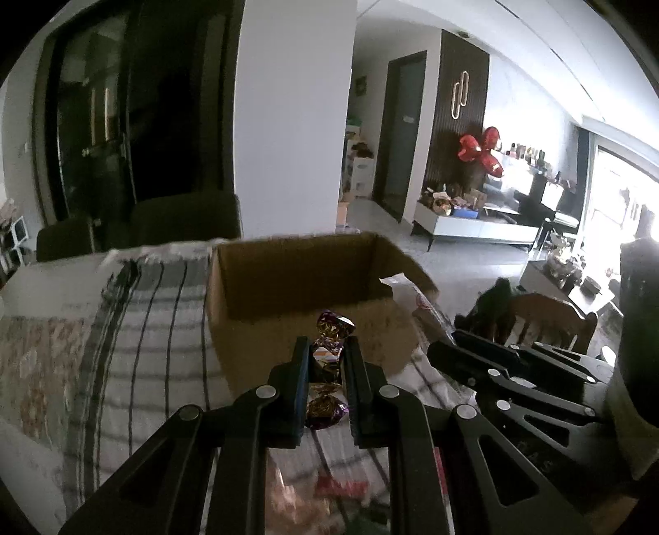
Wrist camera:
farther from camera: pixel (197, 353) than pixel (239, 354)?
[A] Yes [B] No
A
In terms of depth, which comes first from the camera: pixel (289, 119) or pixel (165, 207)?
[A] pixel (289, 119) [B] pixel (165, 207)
B
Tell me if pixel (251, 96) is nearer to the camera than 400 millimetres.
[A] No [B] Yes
A
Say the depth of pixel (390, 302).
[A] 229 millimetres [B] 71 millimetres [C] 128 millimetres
A
